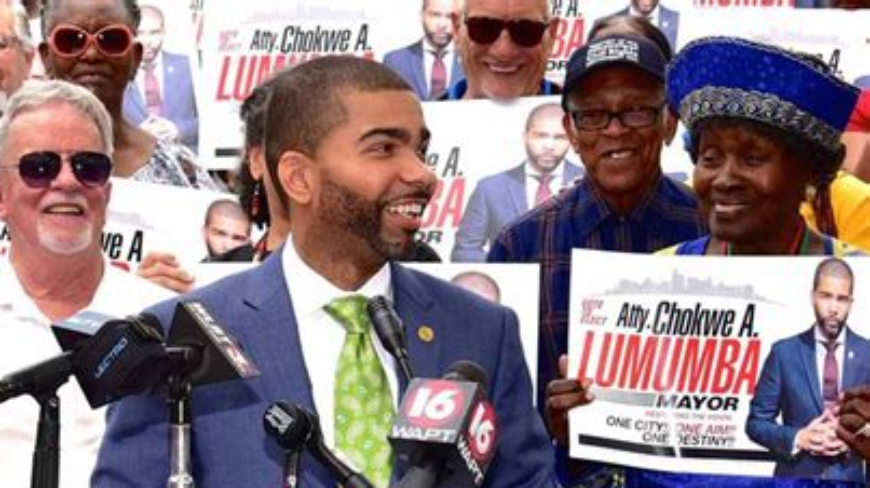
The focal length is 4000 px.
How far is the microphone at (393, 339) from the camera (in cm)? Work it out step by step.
Edge pixels: (373, 296), (413, 377)
Actual size parallel to the image plane: about 16.5 cm
Size in pixels = sqrt((413 - 373)^2 + (377 - 296)^2) = 90 px
Distance from the camera = focal length * actual size / size in pixels = 4000 * 16.5 / 90 = 733.3 cm
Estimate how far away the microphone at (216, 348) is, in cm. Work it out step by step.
Edge pixels: (178, 303), (232, 380)
Actual size parallel to the image plane: about 16.0 cm
Size in pixels = sqrt((232 - 178)^2 + (380 - 303)^2) = 94 px
Distance from the camera = focal length * actual size / size in pixels = 4000 * 16.0 / 94 = 680.9 cm
